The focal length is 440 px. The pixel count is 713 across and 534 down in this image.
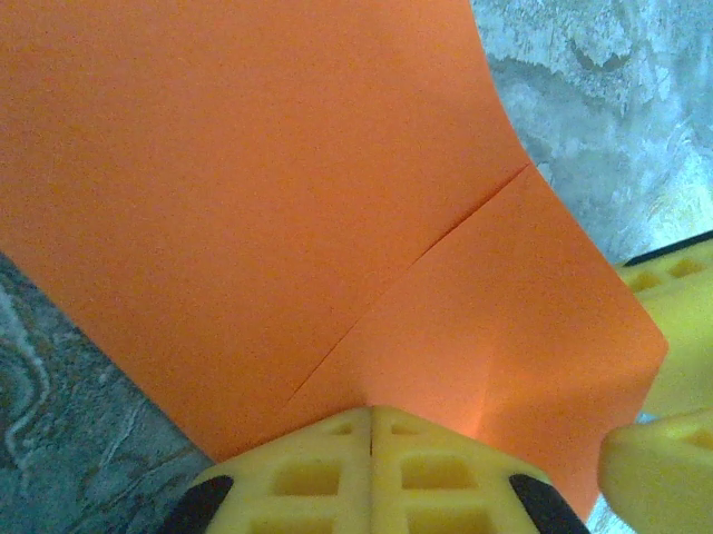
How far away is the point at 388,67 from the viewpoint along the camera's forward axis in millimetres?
84

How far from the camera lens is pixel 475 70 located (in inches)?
3.93

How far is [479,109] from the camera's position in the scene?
102 millimetres

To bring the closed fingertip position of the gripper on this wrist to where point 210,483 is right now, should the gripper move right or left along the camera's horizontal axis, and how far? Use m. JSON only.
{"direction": "left", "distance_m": 0.023}

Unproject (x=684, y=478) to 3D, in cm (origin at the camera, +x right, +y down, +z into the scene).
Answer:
(4.9, 3.2, 6.5)

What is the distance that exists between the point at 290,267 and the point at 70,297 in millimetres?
33

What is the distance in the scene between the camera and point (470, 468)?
6.5 centimetres

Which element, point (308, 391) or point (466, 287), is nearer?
point (308, 391)

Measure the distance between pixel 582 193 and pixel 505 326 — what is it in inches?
2.36

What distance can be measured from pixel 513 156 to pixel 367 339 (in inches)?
2.38

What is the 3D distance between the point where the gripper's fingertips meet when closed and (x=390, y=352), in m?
0.018

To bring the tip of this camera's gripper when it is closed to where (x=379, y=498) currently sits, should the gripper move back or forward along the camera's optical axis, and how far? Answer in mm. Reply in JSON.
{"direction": "back", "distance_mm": 35}

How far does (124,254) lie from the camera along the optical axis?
0.199 ft

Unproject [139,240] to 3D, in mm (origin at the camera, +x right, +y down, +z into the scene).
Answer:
(-32, -4, 62)

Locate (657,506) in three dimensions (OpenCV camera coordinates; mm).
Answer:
(48, 39, 70)

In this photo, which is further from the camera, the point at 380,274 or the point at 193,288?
the point at 380,274

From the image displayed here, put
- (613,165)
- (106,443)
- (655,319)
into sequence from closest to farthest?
(106,443) < (655,319) < (613,165)

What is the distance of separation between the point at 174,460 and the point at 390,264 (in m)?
0.052

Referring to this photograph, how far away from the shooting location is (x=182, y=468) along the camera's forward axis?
0.071 meters

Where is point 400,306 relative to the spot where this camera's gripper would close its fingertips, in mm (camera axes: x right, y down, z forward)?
(7, -27, 1)

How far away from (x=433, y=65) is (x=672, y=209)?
0.162 meters

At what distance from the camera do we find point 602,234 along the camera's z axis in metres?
0.153

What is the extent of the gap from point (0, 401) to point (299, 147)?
0.055m

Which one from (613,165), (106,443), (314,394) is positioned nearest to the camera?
(106,443)

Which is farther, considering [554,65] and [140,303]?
[554,65]

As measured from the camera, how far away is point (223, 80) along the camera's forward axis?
6.6 centimetres

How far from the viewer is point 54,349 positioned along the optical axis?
57 millimetres
